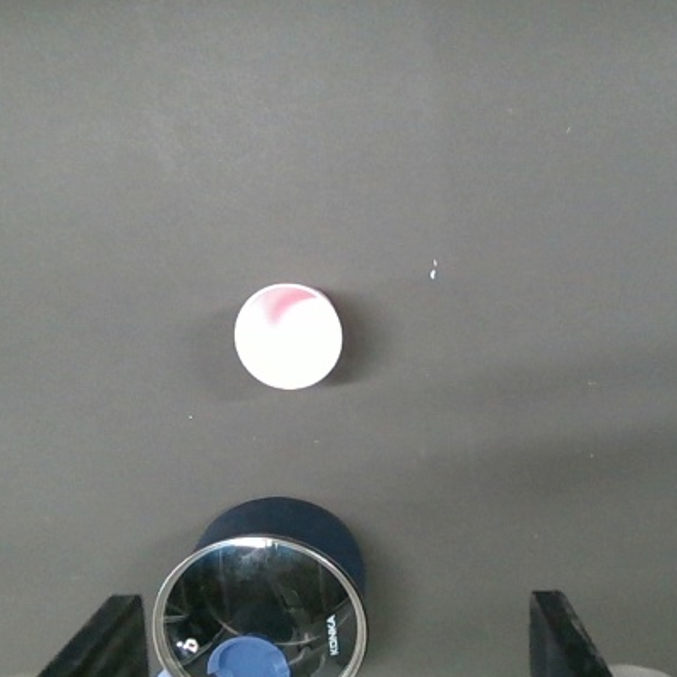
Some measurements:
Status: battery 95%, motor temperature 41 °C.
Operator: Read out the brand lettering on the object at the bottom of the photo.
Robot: KONKA
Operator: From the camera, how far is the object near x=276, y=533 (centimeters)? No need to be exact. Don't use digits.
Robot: Fifty-one centimetres.
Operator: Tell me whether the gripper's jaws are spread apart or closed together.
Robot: The jaws are spread apart.
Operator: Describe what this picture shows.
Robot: A gripper camera looks down on a dark grey surface with a small round white and pink object near the middle and a dark blue object with a round, glassy top at the bottom.
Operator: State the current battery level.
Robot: The battery level is 95%.
